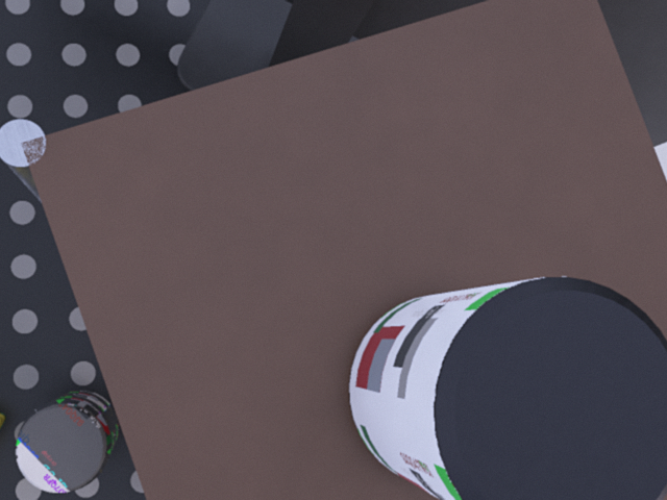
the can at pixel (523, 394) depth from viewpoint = 219 mm.
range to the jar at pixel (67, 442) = 628 mm.
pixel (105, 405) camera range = 726 mm.
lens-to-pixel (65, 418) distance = 629 mm.
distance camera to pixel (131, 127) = 314 mm.
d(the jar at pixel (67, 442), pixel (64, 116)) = 326 mm.
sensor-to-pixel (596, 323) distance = 225 mm.
